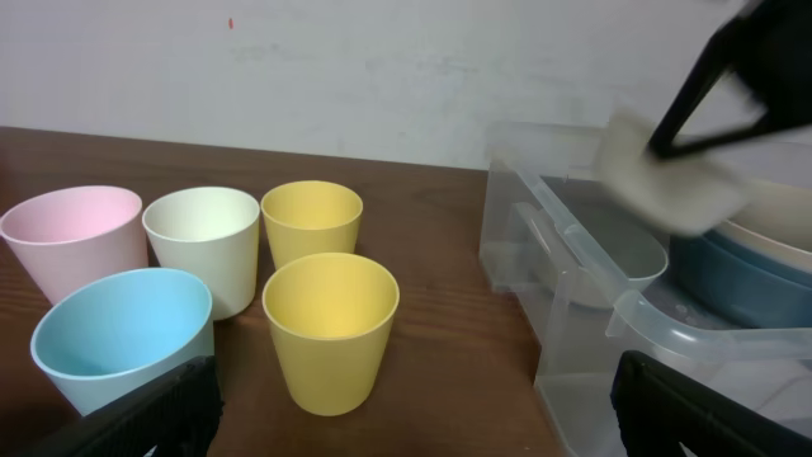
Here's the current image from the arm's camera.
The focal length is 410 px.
Question: If you removed whichever of the yellow cup near (331, 293) or the pale white cup near (201, 220) is further right in the image, which would remain?
A) the pale white cup
B) the yellow cup
Answer: A

Question: Where should a robot be, left or right of the pale white cup near (201, 220), to pull it away from the side edge of the picture it's nearest?
A) right
B) left
Answer: A

Question: If the image were rotated by four quarter turns, would the blue bowl near (742, 286) sit on the left or right?
A) right
B) left
Answer: A

